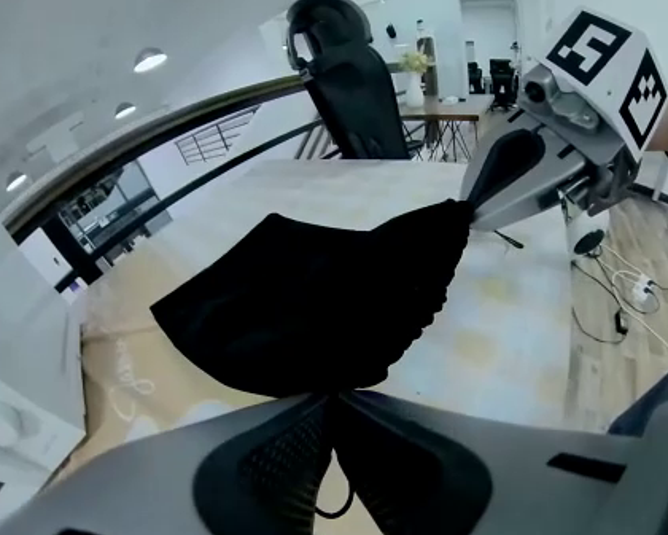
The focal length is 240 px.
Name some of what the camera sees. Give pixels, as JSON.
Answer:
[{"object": "thin black drawstring", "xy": [334, 499]}]

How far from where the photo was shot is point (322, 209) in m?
0.40

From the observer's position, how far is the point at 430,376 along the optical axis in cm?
16.1

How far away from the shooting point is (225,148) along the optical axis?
16.152ft

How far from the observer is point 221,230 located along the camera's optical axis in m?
0.44

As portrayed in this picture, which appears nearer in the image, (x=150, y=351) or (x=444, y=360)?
(x=444, y=360)

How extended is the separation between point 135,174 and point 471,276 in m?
7.95

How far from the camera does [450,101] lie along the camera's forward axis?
45.74 inches

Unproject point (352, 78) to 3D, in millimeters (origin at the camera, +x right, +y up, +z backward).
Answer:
(39, 391, -425)

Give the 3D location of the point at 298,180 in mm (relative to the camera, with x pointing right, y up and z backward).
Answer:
(-82, 202, -537)

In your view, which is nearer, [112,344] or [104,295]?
[112,344]

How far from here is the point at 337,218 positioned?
1.188ft

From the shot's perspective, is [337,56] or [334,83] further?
[334,83]

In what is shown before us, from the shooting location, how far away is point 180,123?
59.3 centimetres

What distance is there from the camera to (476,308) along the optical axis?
19.3 centimetres

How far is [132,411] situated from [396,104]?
0.60 metres

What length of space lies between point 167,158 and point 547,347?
26.227 feet

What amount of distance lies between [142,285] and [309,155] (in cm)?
296.0
